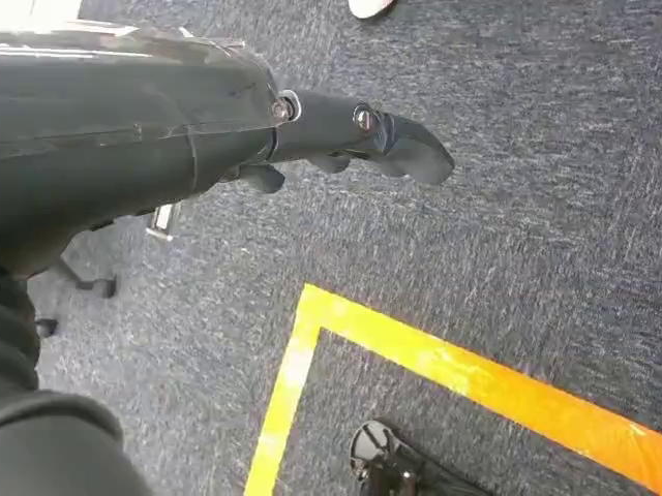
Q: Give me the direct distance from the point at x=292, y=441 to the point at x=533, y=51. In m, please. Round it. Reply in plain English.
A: That's roughly 0.66m.
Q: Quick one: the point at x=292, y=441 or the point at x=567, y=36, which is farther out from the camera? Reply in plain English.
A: The point at x=292, y=441 is farther.
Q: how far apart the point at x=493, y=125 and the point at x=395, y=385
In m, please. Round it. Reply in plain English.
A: I'd say 0.37m.
